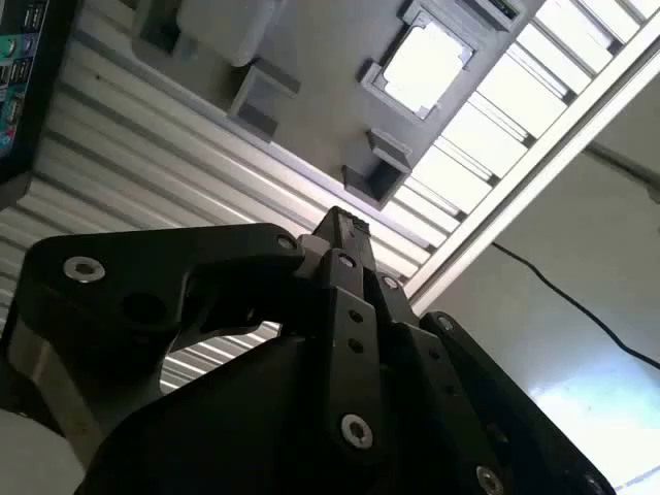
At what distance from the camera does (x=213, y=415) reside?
0.208ft

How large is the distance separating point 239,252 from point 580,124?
0.326 m

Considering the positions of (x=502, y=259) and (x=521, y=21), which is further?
(x=502, y=259)

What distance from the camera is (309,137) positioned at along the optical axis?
0.309 meters

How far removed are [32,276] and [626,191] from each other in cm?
156.8

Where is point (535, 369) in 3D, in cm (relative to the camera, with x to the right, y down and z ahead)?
(86.8, 51.7, 170.1)

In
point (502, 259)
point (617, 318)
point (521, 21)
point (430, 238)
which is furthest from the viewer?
point (617, 318)

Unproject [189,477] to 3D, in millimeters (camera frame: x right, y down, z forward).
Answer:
(-19, 31, 54)

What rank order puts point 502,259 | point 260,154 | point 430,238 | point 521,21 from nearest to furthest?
point 521,21
point 260,154
point 430,238
point 502,259

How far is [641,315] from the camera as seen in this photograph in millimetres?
1555

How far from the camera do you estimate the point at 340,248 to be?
12.7 centimetres

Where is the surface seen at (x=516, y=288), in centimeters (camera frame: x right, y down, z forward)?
(67.9, 15.1, 147.5)

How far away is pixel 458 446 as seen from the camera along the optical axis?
0.225ft

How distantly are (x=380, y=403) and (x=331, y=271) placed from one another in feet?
0.128

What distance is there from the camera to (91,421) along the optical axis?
60 mm

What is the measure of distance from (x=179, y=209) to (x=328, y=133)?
14.3cm

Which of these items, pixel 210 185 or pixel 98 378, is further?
pixel 210 185

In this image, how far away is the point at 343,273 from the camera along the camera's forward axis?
0.105 meters

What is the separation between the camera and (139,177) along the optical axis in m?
0.330

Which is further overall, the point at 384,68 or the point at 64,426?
the point at 384,68

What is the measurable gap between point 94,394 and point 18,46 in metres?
0.277

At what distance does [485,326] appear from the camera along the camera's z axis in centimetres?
156.8

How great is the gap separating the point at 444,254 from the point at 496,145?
10.5 centimetres
